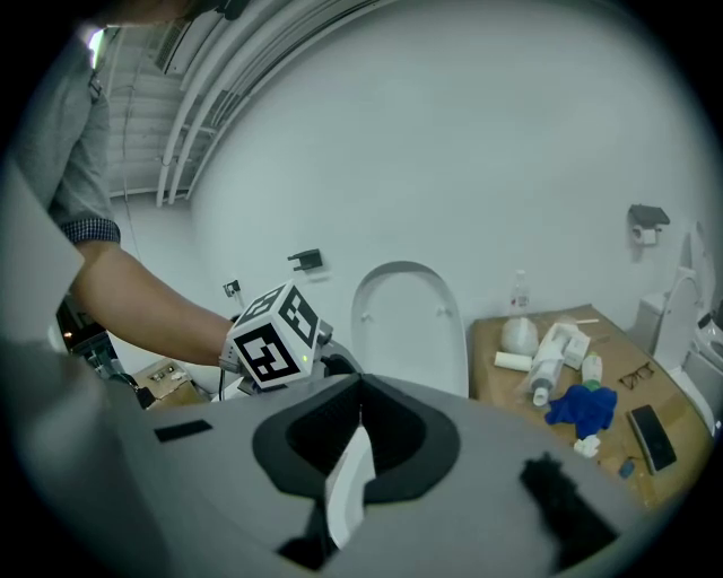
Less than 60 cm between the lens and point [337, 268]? No
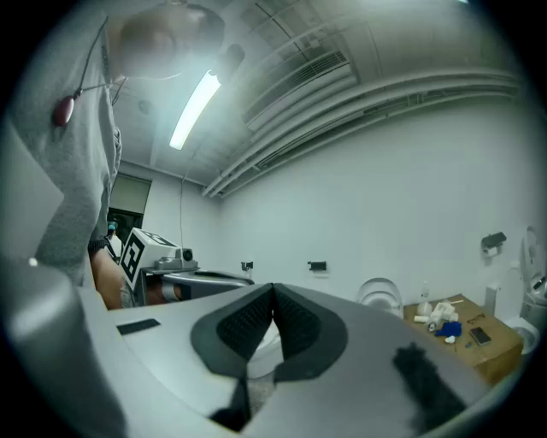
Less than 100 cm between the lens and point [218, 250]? No
